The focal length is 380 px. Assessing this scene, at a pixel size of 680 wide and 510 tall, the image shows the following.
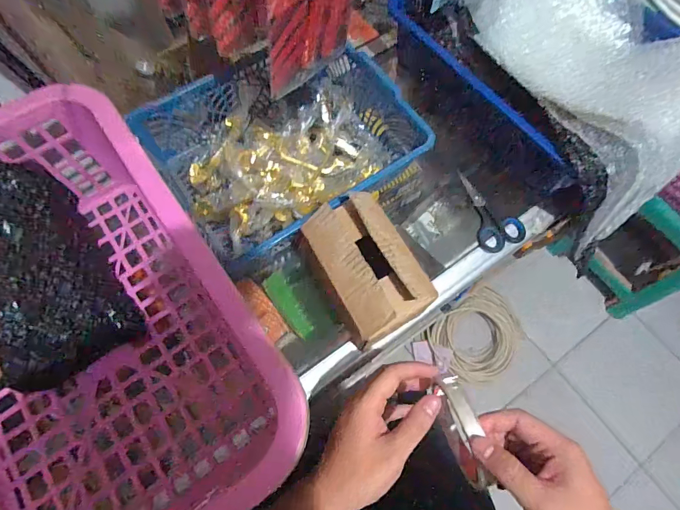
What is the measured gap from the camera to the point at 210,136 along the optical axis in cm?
49.6

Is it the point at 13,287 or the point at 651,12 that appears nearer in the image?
the point at 13,287

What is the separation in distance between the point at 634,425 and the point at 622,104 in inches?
56.44

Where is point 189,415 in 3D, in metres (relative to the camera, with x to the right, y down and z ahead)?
(-0.155, 0.166, 0.396)

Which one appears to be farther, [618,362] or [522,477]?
[618,362]

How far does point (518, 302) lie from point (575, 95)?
1.52 m

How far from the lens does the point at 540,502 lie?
249mm

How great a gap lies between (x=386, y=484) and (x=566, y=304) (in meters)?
1.64

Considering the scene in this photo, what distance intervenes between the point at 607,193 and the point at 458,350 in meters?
1.00

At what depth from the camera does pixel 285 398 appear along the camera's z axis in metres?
0.28

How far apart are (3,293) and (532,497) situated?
45.7 cm

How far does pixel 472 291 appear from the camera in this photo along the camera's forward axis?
1.32 m

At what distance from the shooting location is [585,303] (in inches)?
61.53

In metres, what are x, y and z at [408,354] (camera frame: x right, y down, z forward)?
(0.246, 0.356, 1.374)

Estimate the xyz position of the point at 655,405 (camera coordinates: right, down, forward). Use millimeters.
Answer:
(1135, 541, 1381)

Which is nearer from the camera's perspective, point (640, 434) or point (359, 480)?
point (359, 480)

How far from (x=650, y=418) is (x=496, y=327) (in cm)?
64.3

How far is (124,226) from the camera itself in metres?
0.46

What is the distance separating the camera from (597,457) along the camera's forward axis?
4.455 feet

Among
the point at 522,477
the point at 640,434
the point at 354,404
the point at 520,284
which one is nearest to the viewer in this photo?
the point at 522,477

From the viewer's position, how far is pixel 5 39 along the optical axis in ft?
1.14

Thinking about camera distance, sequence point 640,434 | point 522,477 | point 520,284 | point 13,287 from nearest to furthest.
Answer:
point 522,477
point 13,287
point 640,434
point 520,284

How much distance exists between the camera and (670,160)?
0.40 m
